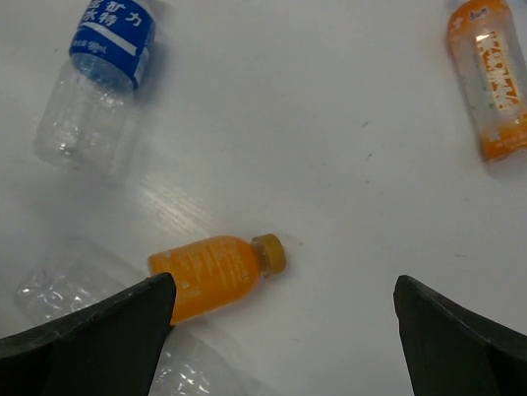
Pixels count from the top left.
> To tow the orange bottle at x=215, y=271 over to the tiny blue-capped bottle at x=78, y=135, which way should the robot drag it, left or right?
Left.
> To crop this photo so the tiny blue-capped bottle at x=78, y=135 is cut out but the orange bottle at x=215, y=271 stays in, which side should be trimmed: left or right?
Left.
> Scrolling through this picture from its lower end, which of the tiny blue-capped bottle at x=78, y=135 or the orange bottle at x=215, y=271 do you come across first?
The orange bottle.
